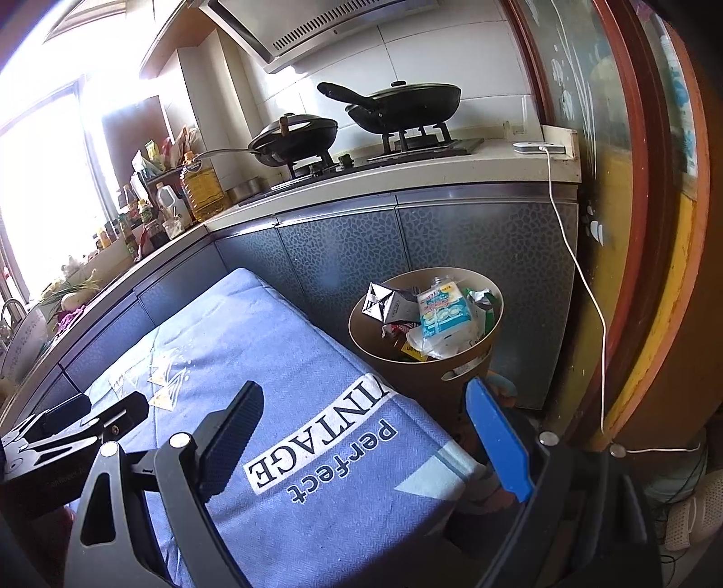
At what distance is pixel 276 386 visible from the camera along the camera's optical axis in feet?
0.895

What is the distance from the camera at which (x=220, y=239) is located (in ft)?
3.030

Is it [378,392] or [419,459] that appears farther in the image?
[378,392]

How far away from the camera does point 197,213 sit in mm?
1046

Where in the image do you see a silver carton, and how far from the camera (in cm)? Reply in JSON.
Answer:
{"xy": [384, 304], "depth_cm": 37.2}

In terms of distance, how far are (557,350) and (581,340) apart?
13.0cm

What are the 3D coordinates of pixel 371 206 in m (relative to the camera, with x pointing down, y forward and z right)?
(-0.222, 0.580, 0.014)

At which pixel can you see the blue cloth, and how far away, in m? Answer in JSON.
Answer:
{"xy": [253, 343], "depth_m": 0.331}

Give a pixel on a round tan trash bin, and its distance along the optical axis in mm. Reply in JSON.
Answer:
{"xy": [457, 375], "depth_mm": 311}

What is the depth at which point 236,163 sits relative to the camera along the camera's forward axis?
1204mm

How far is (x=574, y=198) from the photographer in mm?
359

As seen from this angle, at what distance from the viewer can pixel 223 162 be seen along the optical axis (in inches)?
44.79

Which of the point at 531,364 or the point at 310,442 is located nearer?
the point at 310,442

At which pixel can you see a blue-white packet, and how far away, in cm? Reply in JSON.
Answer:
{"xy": [444, 315], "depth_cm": 33.3}

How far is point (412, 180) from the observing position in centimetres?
48.4

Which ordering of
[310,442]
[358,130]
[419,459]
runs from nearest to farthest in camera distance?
1. [419,459]
2. [310,442]
3. [358,130]

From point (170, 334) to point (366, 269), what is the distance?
483 mm

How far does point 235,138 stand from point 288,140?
679 millimetres

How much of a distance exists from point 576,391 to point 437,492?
1.426 feet

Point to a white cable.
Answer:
(585, 284)

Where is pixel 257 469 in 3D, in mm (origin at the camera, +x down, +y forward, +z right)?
(145, 204, -96)

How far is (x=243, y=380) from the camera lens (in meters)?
0.292
